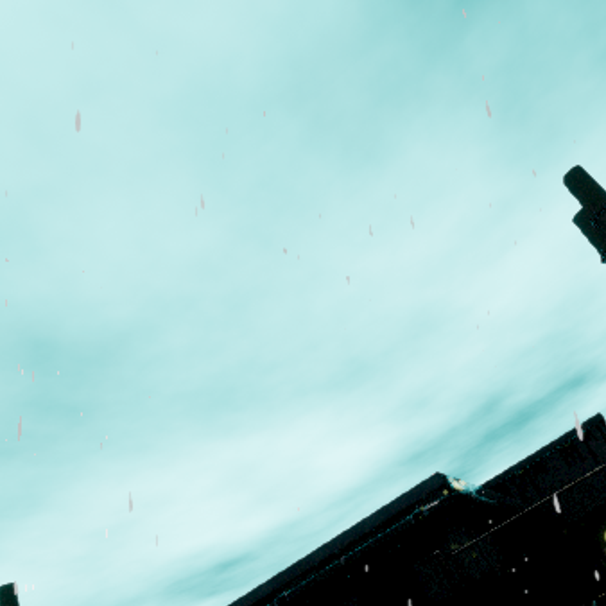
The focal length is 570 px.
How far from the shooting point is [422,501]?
29.7 meters

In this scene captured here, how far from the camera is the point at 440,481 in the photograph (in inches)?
1138

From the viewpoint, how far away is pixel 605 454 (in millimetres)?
51636

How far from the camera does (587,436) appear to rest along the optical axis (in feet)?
174

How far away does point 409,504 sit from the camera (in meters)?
29.3

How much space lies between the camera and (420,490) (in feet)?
96.1
